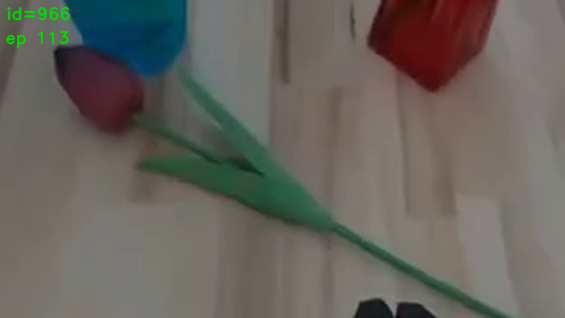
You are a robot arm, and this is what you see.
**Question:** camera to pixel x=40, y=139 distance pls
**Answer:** The camera is 32.5 centimetres from pixel x=40, y=139.

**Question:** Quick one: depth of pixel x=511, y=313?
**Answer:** About 28.3 centimetres.

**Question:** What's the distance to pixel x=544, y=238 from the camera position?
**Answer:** Maybe 30.7 centimetres.

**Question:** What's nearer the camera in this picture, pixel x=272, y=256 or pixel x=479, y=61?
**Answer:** Pixel x=272, y=256 is closest.

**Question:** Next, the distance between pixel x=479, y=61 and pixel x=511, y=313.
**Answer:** Looks like 15.6 centimetres.

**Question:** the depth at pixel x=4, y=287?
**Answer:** 28.1 centimetres, roughly.

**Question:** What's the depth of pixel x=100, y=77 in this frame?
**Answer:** The depth is 31.3 centimetres.

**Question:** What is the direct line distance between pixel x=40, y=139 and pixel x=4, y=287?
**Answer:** I'd say 7.9 centimetres.

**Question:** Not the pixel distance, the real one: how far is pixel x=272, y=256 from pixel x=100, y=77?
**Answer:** 11.8 centimetres or so.

